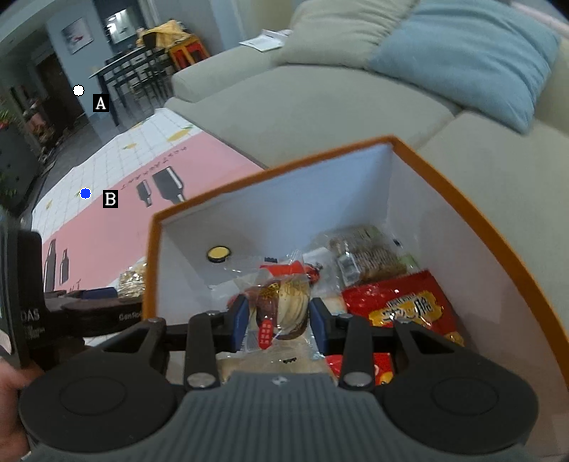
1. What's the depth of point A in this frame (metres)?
2.958
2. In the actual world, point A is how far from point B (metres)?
4.458
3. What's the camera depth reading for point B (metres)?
0.533
